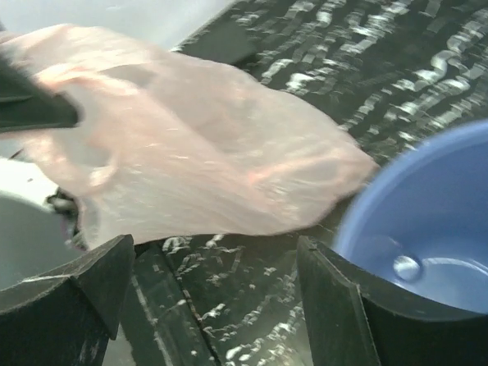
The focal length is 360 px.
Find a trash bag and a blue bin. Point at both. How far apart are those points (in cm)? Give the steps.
Trash bag: pixel (200, 153), depth ≈ 32.7 cm
Blue bin: pixel (466, 253), depth ≈ 43.1 cm
Offset across the image ≈ 33.4 cm
Depth offset = 43.1 − 32.7 = 10.4 cm
Straight-line distance = √(offset across the image² + depth offset²) = √(33.4² + 10.4²) = 35.0 cm
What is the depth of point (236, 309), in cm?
53.1
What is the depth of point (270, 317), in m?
0.511
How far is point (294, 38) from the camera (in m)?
0.656
